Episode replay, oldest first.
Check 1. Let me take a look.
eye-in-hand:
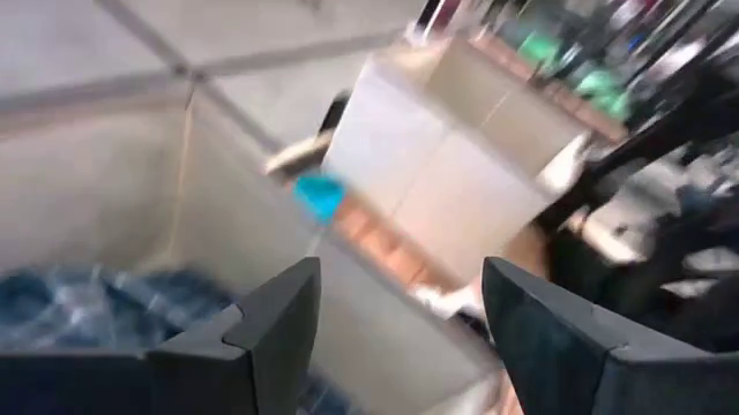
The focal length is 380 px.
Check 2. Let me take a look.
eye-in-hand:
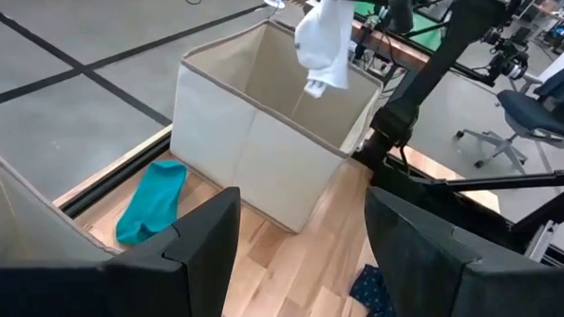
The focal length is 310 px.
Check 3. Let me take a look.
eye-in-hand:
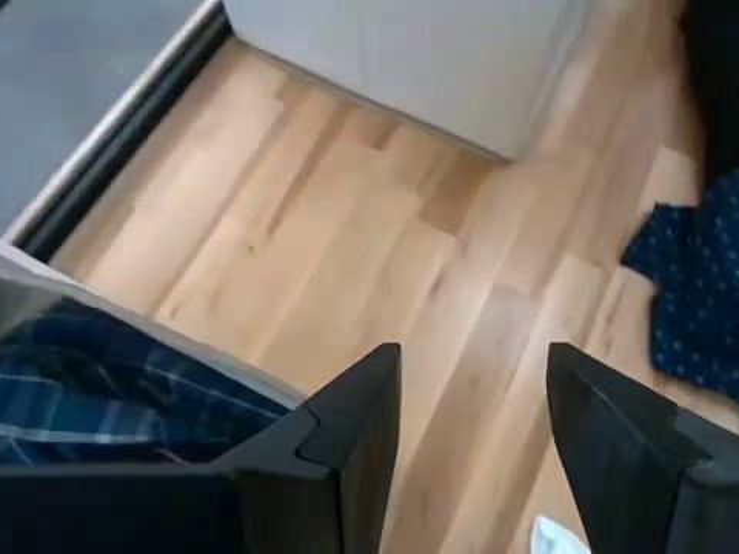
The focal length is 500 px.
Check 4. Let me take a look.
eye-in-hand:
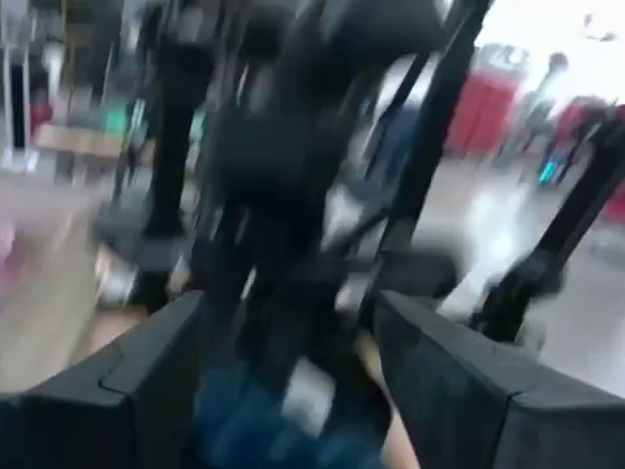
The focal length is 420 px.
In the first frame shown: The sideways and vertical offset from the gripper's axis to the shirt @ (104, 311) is 18.4 cm to the left and 8.8 cm down.
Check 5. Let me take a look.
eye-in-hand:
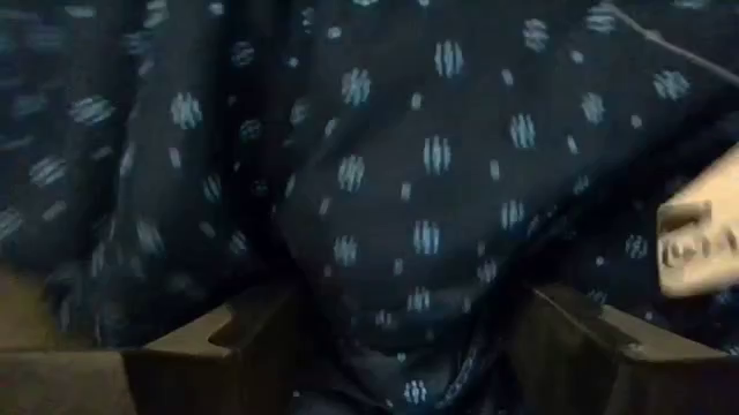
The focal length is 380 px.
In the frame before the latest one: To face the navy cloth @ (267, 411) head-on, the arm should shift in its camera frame down.
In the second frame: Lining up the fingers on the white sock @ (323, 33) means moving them 5.4 cm to the right and 6.1 cm up.
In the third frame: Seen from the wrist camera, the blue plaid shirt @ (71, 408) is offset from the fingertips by 21.6 cm to the left.
